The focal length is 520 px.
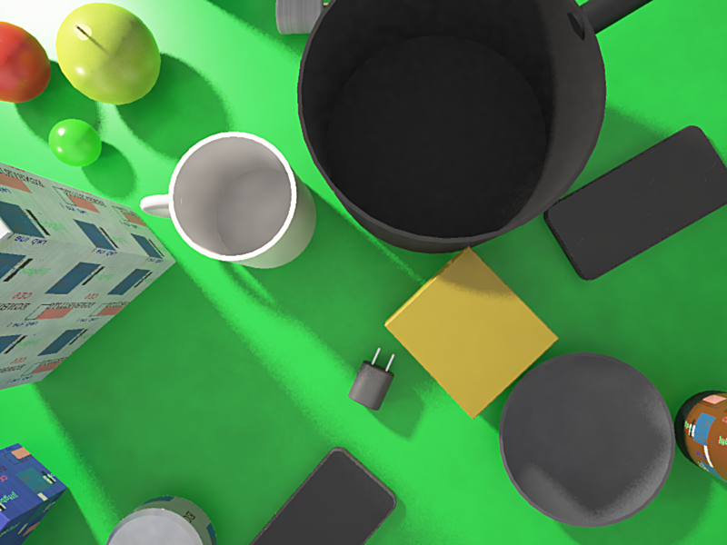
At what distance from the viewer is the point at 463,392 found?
0.35 metres

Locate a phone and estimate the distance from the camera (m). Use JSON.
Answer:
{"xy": [639, 203], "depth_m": 0.432}

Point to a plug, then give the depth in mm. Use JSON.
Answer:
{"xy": [298, 15], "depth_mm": 443}

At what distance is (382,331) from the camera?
1.467ft

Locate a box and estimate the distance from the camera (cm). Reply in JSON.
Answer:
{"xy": [471, 331], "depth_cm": 35.6}

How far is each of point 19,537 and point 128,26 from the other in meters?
0.43

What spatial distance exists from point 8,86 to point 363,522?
46.7 cm

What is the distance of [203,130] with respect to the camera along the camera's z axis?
465mm

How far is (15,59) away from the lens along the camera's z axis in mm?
425

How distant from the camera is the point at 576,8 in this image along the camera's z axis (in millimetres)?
336

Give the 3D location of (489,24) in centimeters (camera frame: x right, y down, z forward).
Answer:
(10.1, -20.0, 41.9)

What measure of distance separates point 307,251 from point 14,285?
218 millimetres

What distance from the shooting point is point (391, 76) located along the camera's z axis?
454mm

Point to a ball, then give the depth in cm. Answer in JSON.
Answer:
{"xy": [74, 143], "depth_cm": 43.3}

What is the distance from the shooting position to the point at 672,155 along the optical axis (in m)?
0.43

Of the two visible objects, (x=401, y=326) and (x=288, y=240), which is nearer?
(x=401, y=326)

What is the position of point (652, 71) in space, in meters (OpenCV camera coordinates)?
(0.248, -0.172, 0.445)

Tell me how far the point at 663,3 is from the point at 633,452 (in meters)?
0.38

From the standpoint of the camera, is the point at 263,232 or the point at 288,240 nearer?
the point at 288,240

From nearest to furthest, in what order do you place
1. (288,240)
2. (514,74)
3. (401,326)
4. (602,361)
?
(401,326), (288,240), (602,361), (514,74)

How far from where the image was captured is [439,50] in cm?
45.3
